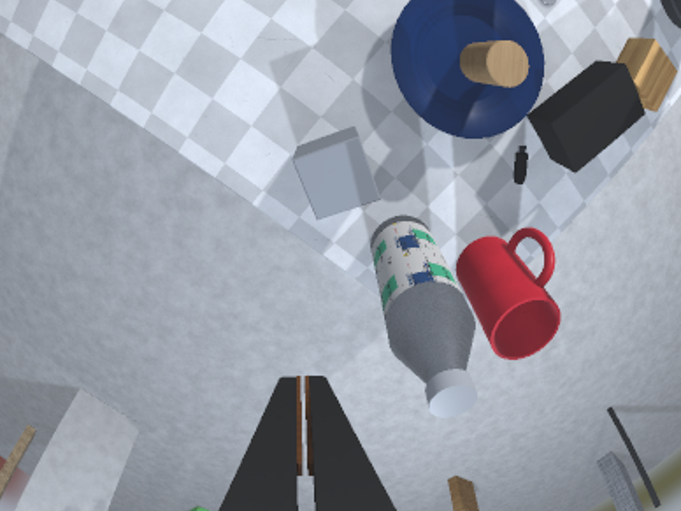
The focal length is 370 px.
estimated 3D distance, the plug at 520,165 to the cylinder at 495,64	0.126 m.
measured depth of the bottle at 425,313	0.235 m.
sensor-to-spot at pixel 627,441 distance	1.571 m.
